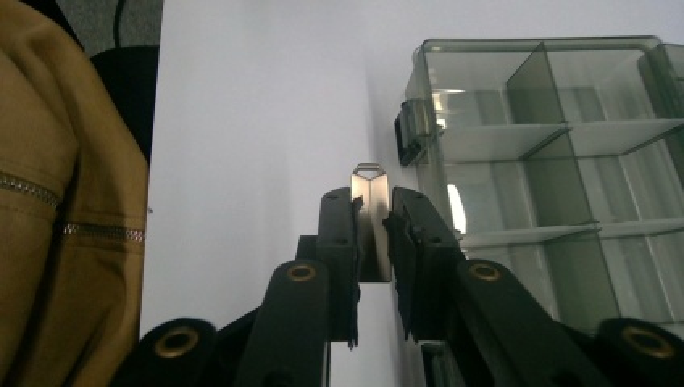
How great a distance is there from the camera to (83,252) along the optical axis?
0.687ft

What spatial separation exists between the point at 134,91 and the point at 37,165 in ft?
0.438

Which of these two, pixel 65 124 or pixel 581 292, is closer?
pixel 581 292

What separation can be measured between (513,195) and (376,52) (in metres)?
0.118

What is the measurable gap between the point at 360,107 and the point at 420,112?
0.049 meters

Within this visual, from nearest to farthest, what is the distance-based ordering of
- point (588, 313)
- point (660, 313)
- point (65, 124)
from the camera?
point (588, 313), point (660, 313), point (65, 124)

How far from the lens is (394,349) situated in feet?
0.555

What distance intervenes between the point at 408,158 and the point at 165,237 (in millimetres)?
129

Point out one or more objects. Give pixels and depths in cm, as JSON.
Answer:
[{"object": "box", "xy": [557, 152], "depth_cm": 16.9}, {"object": "ochre sleeve", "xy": [49, 210], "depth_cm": 17.5}]

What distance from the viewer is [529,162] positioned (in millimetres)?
191

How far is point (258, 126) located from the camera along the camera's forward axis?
0.197 metres

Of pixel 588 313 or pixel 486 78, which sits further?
pixel 486 78

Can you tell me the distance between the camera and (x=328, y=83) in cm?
20.9

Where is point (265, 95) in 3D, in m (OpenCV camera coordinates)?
(-0.044, -0.056, 0.203)

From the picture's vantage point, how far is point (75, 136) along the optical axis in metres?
0.218

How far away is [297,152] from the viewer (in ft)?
0.637

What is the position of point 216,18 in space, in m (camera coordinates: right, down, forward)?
(-0.077, -0.108, 0.216)

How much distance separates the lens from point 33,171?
0.567ft
